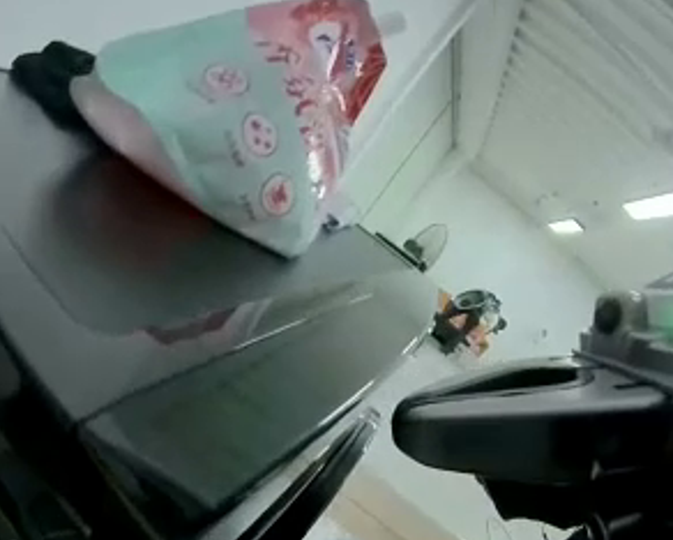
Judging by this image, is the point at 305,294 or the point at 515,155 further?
the point at 515,155

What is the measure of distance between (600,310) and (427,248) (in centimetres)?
341.3

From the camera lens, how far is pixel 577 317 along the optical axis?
4.73 meters

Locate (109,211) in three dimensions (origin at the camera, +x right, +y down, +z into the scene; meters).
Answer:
(-0.099, -0.031, 0.143)

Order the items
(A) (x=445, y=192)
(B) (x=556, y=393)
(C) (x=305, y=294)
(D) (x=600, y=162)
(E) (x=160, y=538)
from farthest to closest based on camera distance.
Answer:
(A) (x=445, y=192)
(D) (x=600, y=162)
(C) (x=305, y=294)
(B) (x=556, y=393)
(E) (x=160, y=538)

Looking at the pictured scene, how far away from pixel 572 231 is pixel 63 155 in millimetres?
5313

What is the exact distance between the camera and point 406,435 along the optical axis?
0.419ft

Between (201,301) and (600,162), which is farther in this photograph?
(600,162)

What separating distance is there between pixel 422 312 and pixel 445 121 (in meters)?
4.08

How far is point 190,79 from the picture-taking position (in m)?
0.16

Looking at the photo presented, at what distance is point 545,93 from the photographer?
2.88m

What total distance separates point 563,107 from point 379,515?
350.9 cm

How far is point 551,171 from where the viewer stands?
154.44 inches

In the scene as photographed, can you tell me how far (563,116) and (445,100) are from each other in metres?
1.10

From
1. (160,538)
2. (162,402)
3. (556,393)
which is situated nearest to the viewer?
(160,538)

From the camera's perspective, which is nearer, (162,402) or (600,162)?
(162,402)

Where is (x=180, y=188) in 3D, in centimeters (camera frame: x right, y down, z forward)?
(-8.1, -4.7, 18.2)

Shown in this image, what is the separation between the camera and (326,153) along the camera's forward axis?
24.1 centimetres

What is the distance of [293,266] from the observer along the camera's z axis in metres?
0.22

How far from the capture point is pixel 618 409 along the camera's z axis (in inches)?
3.81

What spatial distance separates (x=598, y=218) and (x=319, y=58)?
15.698ft

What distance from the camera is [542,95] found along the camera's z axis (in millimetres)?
2936

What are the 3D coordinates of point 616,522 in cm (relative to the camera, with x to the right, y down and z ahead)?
(12.5, 9.7, 9.9)
